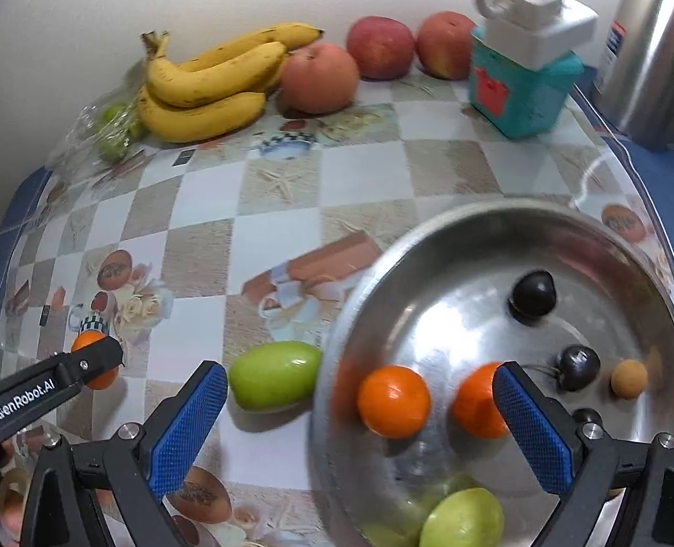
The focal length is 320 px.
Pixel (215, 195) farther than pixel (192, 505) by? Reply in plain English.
Depth-wise, pixel (215, 195) exceeds pixel (192, 505) by 0.097 metres.
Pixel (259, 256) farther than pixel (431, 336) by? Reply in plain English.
Depth-wise, pixel (259, 256) exceeds pixel (431, 336) by 0.041 metres.
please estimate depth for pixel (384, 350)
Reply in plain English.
In this image, the depth of pixel (384, 350) is roughly 0.169 metres.
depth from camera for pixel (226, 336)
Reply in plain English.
The camera sees pixel (226, 336) at a depth of 0.194 metres.
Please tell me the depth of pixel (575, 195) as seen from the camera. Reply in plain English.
Pixel (575, 195) sits 0.193 metres from the camera.
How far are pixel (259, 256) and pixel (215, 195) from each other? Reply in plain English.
In the real scene, pixel (259, 256) and pixel (215, 195) are separated by 0.079 metres, point to point.
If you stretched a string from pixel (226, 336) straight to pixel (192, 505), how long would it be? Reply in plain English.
The straight-line distance between pixel (226, 336) and pixel (192, 505) is 0.121 metres.
